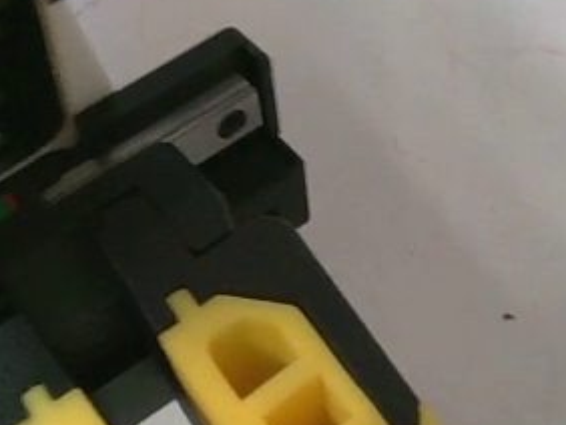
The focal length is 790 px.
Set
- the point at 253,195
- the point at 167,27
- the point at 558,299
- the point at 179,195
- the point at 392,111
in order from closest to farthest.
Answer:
the point at 179,195 → the point at 253,195 → the point at 558,299 → the point at 392,111 → the point at 167,27

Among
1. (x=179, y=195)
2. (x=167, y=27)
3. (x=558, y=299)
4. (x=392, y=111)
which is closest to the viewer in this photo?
(x=179, y=195)

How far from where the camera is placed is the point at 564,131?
0.971ft

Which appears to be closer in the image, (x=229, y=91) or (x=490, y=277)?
(x=229, y=91)

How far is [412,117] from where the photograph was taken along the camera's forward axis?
317 mm

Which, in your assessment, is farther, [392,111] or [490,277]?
[392,111]

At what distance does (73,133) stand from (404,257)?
6.71 inches

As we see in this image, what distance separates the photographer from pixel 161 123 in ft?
0.439

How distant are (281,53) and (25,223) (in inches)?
10.05

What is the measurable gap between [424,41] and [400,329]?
139mm

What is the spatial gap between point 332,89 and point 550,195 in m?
0.103

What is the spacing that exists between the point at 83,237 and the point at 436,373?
16.0 centimetres

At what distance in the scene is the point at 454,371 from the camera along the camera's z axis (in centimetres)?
24.7

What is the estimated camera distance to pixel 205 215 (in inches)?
4.61

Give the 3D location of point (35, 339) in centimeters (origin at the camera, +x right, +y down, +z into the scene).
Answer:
(-3.5, 1.8, 10.8)

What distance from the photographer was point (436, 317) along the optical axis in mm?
260

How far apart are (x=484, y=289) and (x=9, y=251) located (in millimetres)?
185

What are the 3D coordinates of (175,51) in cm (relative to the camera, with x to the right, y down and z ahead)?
(-5.1, -7.5, 37.7)

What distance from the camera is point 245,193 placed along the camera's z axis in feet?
0.487

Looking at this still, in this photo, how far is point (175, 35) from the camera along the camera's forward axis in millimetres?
384

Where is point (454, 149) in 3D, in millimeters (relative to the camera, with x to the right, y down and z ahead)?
(64, -23, 302)

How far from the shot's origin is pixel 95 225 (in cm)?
11.6

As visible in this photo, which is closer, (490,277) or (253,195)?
(253,195)
